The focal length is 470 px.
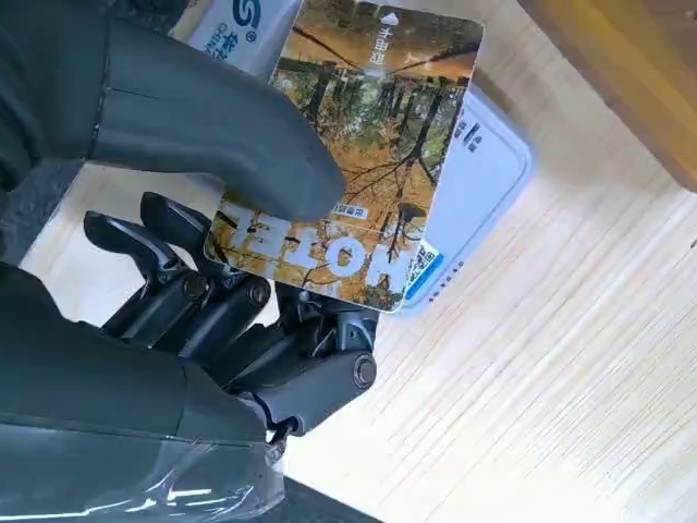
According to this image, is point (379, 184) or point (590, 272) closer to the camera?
point (379, 184)

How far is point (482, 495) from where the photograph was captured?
0.867 ft

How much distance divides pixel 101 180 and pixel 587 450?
0.929ft

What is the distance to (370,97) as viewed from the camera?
124 millimetres

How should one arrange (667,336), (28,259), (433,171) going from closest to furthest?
(433,171) → (28,259) → (667,336)

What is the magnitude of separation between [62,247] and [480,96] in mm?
174

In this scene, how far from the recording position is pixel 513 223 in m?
0.211

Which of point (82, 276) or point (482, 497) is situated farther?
point (482, 497)

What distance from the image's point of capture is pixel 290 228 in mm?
123

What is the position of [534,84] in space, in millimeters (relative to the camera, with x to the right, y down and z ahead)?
(76, -72, 194)

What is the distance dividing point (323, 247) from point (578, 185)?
14.4 cm

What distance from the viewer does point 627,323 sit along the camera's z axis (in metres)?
0.242

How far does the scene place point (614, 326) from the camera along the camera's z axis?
0.241m

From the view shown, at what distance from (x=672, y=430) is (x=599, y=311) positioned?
0.350 ft

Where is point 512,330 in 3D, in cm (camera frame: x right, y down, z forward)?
(7.9, 3.4, 23.1)

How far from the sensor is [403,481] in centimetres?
24.9

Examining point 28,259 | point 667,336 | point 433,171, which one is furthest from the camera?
point 667,336

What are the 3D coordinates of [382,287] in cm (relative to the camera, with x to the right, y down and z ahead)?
(0.9, 0.6, 11.9)

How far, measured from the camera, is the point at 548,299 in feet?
0.749

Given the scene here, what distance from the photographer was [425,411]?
23.7 cm

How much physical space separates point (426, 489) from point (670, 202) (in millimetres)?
188

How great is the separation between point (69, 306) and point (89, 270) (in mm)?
18
